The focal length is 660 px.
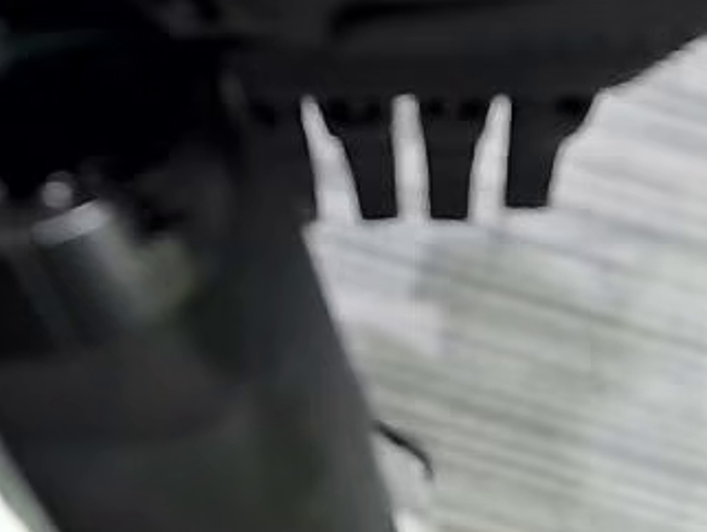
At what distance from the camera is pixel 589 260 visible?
23.74 inches

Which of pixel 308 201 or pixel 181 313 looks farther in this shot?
pixel 308 201

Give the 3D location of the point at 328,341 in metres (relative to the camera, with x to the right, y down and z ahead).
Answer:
(-0.003, 0.009, 0.081)

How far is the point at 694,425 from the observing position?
56.6 cm

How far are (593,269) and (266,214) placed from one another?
582mm

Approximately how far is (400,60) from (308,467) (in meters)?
0.046

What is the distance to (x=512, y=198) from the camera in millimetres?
123

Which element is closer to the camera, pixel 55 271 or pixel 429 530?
pixel 55 271

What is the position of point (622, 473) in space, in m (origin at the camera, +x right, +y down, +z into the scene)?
(0.239, 0.184, 0.568)

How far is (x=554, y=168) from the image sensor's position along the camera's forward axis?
0.366 ft

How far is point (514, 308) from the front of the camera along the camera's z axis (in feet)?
1.981

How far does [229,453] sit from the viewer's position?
7.0 centimetres

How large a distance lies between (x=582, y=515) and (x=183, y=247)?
0.591 meters

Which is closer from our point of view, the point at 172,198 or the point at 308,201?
the point at 172,198

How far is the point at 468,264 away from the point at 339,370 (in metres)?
0.545

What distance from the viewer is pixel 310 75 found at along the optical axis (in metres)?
0.064

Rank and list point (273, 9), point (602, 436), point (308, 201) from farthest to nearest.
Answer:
point (602, 436), point (308, 201), point (273, 9)

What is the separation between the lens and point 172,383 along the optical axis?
0.216 feet

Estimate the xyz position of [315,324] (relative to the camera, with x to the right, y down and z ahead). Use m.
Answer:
(-0.004, 0.007, 0.078)

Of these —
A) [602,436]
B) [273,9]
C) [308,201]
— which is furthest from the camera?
[602,436]

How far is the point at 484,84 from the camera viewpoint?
0.064m

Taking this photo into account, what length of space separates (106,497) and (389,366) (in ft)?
1.783

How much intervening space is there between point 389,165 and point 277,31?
0.168 ft
